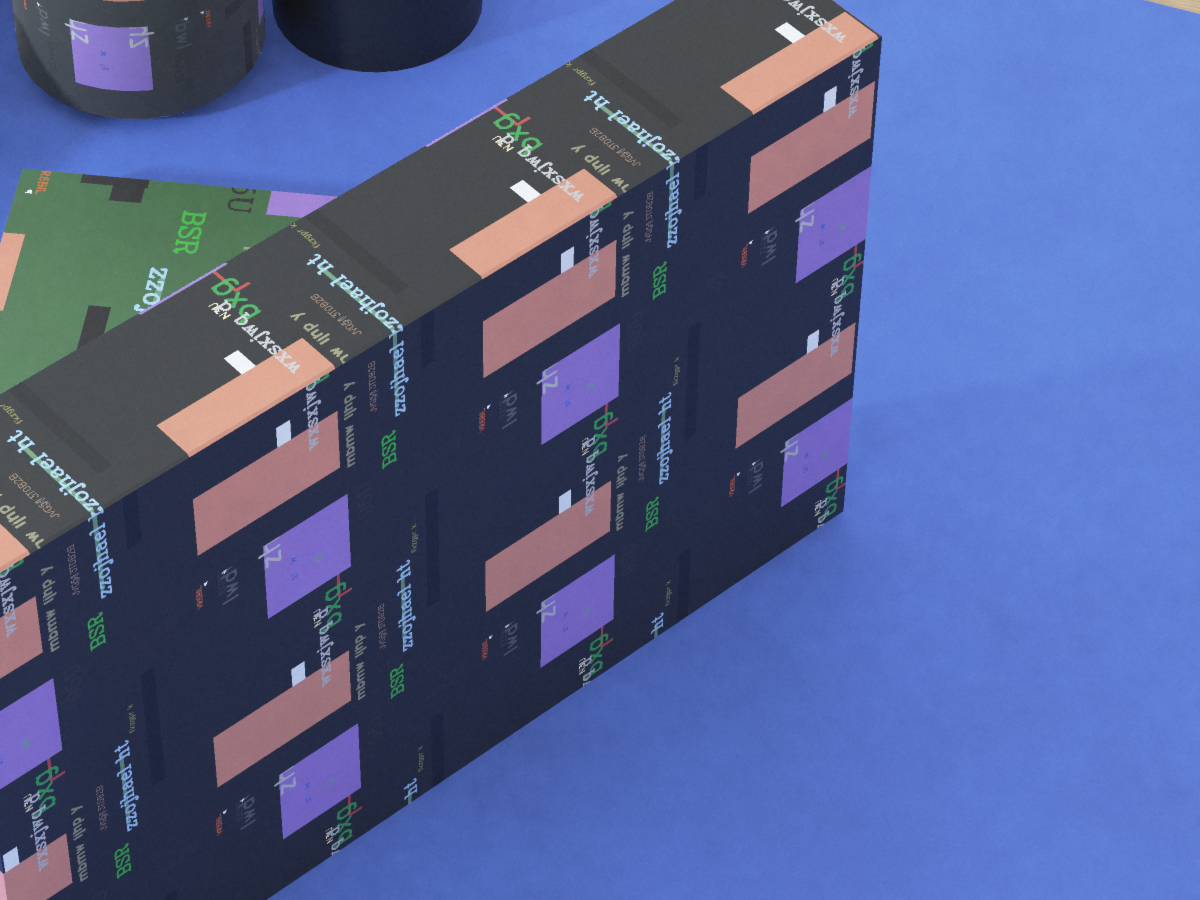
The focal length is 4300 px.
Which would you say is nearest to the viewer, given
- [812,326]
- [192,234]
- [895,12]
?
[812,326]

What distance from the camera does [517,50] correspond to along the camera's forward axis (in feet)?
5.037

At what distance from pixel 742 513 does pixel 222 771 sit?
20.7cm

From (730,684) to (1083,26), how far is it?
1.100ft

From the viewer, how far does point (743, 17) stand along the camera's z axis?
1239 mm

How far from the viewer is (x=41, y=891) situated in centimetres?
119.3

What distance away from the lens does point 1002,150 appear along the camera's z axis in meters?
1.503

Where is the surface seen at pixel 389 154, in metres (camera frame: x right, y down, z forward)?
(-0.073, -0.103, 1.498)

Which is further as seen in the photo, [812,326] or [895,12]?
[895,12]

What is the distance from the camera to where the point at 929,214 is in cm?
148.1

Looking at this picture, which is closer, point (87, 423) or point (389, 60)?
point (87, 423)

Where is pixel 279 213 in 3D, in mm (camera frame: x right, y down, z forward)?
(-108, -80, 1449)

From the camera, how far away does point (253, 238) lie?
144.1 centimetres

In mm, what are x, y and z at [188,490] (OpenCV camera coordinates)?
(-108, 11, 1130)

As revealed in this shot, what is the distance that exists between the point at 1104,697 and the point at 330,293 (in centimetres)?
31.2

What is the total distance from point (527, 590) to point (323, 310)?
0.155 m

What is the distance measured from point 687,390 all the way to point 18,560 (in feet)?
0.833

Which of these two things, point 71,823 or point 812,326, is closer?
point 71,823

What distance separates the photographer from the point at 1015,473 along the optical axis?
4.593ft

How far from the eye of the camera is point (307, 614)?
1.204 m

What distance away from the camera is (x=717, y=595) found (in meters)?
1.362

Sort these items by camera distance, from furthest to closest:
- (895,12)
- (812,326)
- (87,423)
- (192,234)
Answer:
(895,12)
(192,234)
(812,326)
(87,423)

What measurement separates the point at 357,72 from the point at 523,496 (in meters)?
0.322
